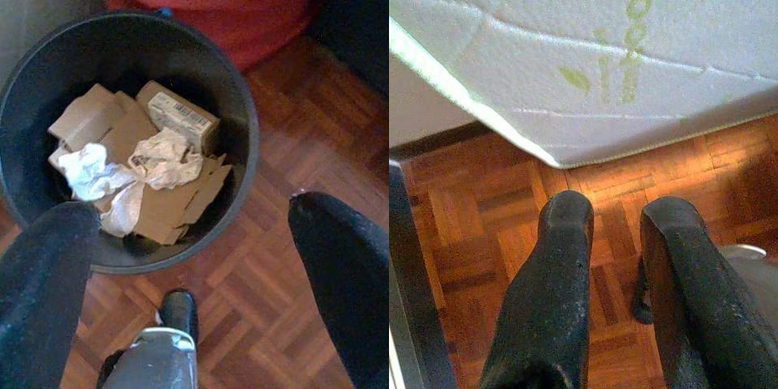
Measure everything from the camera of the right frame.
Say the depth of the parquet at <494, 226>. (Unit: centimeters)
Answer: 69.3
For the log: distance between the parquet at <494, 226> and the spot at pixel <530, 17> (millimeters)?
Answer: 588
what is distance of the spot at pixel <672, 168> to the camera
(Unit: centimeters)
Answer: 64.6
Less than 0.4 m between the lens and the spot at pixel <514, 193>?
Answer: no
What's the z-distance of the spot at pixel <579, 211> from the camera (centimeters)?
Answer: 8.9
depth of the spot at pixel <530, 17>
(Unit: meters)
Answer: 0.148
